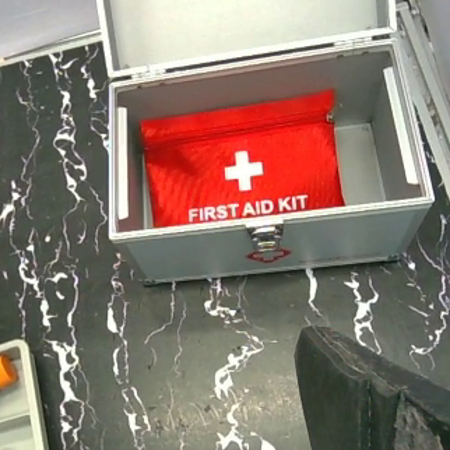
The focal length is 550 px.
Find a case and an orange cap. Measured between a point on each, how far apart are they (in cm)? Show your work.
Case: pixel (221, 20), depth ≈ 50.9 cm
Orange cap: pixel (0, 369), depth ≈ 51.4 cm
Gap in the image plane ≈ 38.5 cm
Depth gap = 51.4 − 50.9 = 0.5 cm
Distance = √(gap in the image plane² + depth gap²) = √(38.5² + 0.5²) = 38.5 cm
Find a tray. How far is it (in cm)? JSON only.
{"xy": [10, 428], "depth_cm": 53.0}
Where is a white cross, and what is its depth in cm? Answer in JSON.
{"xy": [242, 171], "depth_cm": 52.3}
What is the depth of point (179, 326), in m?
0.536
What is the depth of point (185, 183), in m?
0.540
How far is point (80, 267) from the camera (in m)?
0.578
